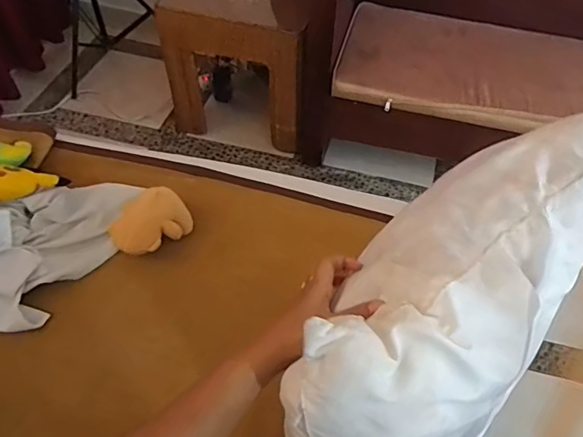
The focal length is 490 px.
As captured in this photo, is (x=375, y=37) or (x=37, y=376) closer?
(x=37, y=376)

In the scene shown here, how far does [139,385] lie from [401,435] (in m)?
0.490

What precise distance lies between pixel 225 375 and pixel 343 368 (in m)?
0.134

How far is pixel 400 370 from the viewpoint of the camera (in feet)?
1.248

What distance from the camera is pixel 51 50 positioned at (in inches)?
82.76

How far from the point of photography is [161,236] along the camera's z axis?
0.806 meters

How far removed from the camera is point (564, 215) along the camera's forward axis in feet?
1.765

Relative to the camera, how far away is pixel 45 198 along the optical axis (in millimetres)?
866

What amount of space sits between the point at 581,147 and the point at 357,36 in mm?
1163

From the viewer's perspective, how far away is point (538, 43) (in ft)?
5.199

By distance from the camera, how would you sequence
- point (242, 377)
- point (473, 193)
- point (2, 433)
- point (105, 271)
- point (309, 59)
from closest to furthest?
1. point (242, 377)
2. point (473, 193)
3. point (2, 433)
4. point (105, 271)
5. point (309, 59)

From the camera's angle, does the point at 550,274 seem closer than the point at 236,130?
Yes

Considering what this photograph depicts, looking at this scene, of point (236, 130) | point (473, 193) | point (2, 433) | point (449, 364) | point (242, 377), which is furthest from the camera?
point (236, 130)

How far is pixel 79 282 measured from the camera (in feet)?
2.621

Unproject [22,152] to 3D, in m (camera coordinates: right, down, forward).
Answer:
(-0.473, -0.114, 0.929)

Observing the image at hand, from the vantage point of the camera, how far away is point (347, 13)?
1724 millimetres

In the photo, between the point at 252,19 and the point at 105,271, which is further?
the point at 252,19

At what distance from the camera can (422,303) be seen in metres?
0.420

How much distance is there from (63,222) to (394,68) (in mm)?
1083

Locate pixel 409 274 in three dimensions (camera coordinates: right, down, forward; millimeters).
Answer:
(113, 53, 454)

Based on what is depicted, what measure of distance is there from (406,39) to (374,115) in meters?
0.311

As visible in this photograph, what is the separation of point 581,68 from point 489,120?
520 mm

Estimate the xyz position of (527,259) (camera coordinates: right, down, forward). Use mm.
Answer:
(244, 42, 486)
